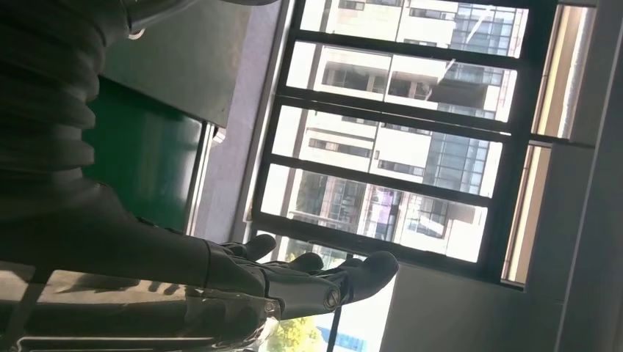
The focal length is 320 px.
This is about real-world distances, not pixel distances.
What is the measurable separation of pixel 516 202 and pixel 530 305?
2.648 feet

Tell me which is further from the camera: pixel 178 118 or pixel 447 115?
pixel 447 115

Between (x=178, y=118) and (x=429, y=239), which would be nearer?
(x=178, y=118)

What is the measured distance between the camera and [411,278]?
2667 mm

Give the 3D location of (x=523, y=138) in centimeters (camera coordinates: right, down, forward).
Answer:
(180.0, -35.0, 265.0)

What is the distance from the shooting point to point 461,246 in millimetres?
2698

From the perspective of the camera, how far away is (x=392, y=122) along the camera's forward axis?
290.5cm

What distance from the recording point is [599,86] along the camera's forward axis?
252.2 centimetres

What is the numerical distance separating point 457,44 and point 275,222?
232.3 cm

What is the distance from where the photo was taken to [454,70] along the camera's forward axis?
9.245ft

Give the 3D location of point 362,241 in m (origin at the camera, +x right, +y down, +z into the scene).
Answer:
(0.469, 0.554, 2.852)

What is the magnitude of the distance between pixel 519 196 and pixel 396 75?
148.6cm

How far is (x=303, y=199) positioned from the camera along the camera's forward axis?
3002mm

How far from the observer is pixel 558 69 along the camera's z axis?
2649 millimetres

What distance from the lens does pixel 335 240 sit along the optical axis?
2887mm

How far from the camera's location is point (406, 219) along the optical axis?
9.236 feet

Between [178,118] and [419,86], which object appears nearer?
[178,118]

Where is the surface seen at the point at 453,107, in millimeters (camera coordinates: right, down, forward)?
(1274, -649, 2802)

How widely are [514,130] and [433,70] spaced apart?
0.870 m

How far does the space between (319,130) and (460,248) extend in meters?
1.633

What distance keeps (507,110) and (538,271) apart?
4.410ft
